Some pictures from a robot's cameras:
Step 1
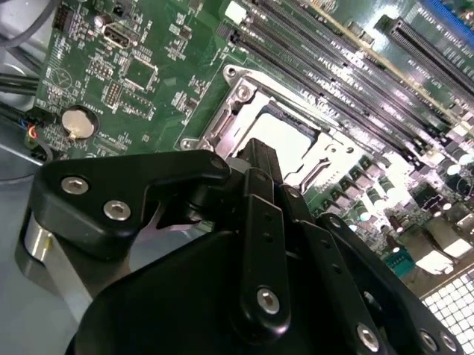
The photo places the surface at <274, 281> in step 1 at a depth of 7.0 cm.
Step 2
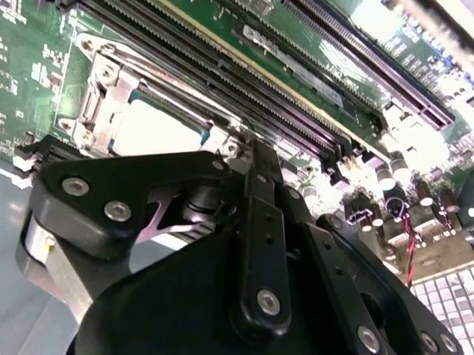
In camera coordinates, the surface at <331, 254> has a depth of 9.0 cm.
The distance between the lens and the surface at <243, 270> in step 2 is 7.0 cm.
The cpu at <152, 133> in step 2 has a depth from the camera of 15.4 cm.
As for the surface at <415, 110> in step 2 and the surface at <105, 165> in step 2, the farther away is the surface at <415, 110> in step 2.
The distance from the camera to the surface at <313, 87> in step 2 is 11.0 cm.
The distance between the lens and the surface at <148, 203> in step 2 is 9.2 cm.
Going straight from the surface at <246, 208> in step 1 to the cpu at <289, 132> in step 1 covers 10.2 cm.
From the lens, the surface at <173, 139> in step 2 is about 15.5 cm away.
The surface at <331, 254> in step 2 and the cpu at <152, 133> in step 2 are 10.8 cm apart.
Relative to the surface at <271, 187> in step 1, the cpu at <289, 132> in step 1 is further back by 6.3 cm.
